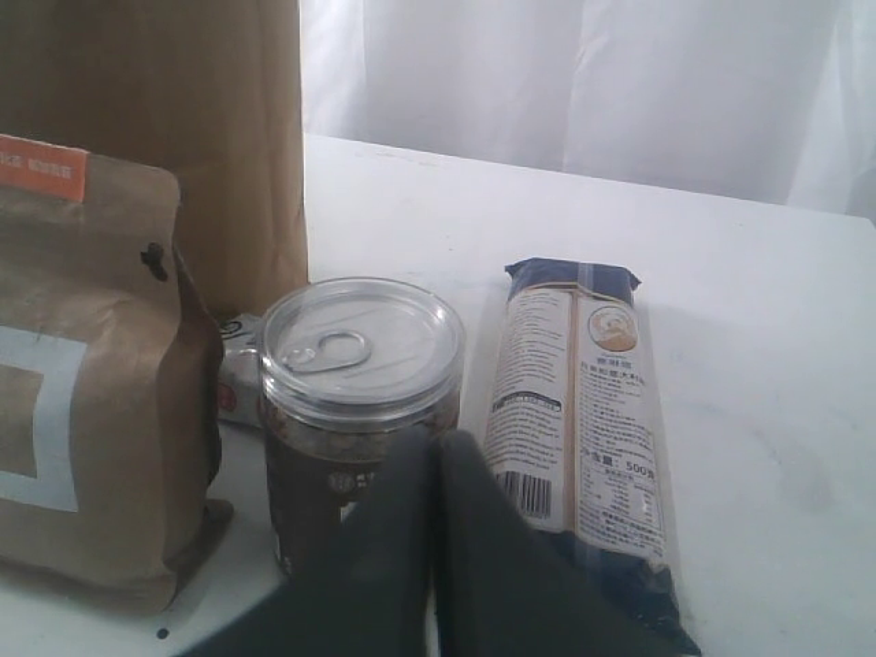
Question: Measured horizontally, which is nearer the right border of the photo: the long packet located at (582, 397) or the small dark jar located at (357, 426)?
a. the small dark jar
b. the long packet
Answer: b

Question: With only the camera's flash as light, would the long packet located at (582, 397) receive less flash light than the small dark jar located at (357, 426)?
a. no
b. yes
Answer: b

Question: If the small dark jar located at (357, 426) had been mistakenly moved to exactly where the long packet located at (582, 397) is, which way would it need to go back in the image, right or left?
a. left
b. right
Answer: a

